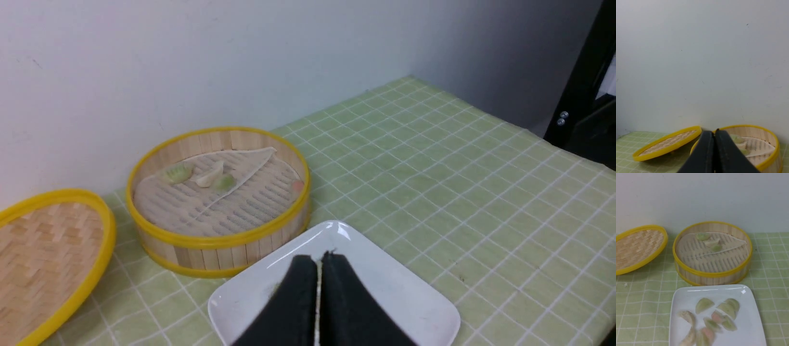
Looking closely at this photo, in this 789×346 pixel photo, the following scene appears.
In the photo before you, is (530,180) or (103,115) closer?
(103,115)

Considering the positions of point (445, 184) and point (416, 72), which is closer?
point (445, 184)

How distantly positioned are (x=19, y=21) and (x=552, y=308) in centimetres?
73.4

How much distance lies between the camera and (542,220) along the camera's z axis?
26.36 inches

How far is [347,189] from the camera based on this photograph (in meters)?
0.717

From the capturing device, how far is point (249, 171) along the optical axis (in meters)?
0.701

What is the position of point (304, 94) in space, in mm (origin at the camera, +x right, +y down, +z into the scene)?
(-10, -167, 864)

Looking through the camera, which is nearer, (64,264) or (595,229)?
(64,264)

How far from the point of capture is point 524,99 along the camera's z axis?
1.544m

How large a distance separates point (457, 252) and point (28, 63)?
2.016ft

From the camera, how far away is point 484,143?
2.716 ft

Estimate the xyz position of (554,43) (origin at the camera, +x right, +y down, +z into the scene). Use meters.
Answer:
(0.824, -0.453, 1.471)

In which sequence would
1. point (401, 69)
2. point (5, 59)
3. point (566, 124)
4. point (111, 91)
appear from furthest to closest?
point (401, 69), point (566, 124), point (111, 91), point (5, 59)

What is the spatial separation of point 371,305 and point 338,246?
20.77 inches

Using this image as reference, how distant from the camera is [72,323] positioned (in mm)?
523

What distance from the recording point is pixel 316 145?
32.17 inches

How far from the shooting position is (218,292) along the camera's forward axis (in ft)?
1.733

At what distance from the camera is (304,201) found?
0.604 meters

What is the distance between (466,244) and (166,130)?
50.0 cm

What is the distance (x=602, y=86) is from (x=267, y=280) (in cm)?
78.9

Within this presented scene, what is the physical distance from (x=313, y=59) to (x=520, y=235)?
476 millimetres

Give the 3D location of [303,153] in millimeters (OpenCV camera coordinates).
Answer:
(-11, -45, 795)

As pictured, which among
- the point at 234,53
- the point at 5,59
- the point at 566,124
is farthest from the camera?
the point at 566,124
